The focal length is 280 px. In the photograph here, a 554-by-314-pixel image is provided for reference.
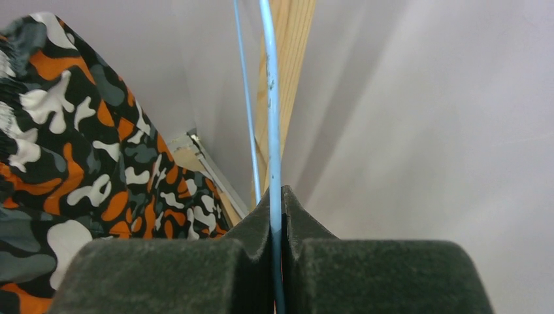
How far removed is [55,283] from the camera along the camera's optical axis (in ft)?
0.550

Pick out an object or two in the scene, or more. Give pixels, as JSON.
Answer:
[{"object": "wooden post", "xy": [294, 65]}]

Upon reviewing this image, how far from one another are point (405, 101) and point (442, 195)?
0.086 m

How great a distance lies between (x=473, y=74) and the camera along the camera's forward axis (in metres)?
0.181

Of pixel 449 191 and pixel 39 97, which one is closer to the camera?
pixel 39 97

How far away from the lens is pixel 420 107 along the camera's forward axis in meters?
0.218

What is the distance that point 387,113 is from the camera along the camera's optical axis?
0.243 metres

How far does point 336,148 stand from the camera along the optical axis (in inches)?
12.26

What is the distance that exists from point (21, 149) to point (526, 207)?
1.049ft

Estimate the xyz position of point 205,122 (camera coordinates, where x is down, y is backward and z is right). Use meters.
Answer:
(-0.081, -0.586, -0.159)

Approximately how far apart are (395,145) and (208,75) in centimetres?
34.0

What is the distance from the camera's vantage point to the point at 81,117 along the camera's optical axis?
0.677ft

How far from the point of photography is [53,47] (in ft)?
0.616

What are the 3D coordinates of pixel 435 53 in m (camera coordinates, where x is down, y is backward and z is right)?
(-0.074, -0.192, 0.105)

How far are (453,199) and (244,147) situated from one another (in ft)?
1.133

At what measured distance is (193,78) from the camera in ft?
1.722
